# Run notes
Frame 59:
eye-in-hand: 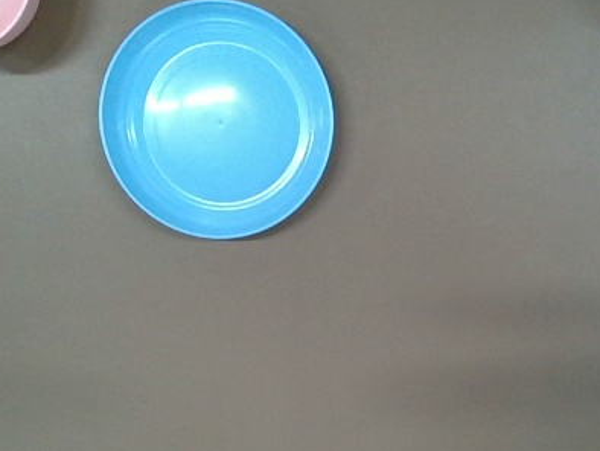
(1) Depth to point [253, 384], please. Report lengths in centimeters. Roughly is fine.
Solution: Estimated at 56 centimetres.
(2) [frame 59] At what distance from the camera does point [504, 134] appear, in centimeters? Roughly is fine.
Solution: I'd estimate 52 centimetres.
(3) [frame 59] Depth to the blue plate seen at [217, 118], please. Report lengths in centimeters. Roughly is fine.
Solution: The camera is 53 centimetres from the blue plate seen at [217, 118].
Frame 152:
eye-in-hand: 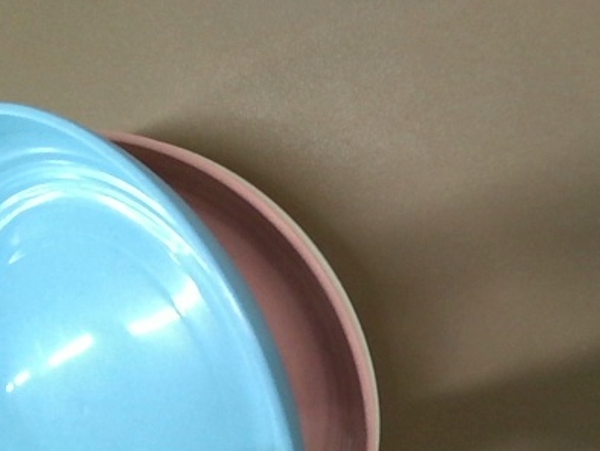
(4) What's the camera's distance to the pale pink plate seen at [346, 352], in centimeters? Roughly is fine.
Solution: I'd say 21 centimetres.
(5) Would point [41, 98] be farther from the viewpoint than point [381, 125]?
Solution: yes
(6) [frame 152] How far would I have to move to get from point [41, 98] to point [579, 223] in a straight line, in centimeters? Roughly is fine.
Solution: Looks like 21 centimetres.
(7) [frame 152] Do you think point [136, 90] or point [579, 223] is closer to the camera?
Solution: point [579, 223]
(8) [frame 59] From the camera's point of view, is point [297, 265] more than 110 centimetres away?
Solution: no
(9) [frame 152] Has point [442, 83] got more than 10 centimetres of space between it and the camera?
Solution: yes
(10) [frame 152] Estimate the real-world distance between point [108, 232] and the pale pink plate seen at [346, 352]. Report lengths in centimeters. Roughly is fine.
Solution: Roughly 9 centimetres in a straight line.
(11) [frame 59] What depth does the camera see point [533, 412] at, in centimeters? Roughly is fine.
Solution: 54 centimetres or so.
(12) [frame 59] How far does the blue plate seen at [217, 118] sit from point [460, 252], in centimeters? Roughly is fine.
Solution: It's about 25 centimetres.
